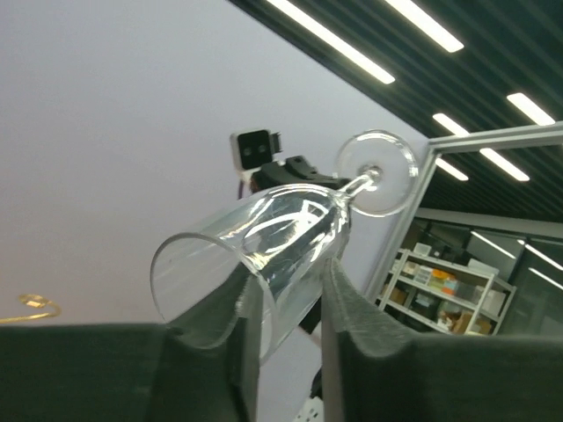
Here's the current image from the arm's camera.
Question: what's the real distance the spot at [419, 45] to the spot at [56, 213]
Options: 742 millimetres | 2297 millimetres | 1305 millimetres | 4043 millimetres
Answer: 2297 millimetres

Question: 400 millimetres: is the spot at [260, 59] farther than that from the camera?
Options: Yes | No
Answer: Yes

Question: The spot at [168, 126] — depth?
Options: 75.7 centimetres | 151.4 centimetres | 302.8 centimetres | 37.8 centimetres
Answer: 75.7 centimetres

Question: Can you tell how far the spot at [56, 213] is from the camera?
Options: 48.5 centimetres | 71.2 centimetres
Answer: 71.2 centimetres

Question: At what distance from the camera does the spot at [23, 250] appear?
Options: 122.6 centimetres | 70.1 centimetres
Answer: 70.1 centimetres

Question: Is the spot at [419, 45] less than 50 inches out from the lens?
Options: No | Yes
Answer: No

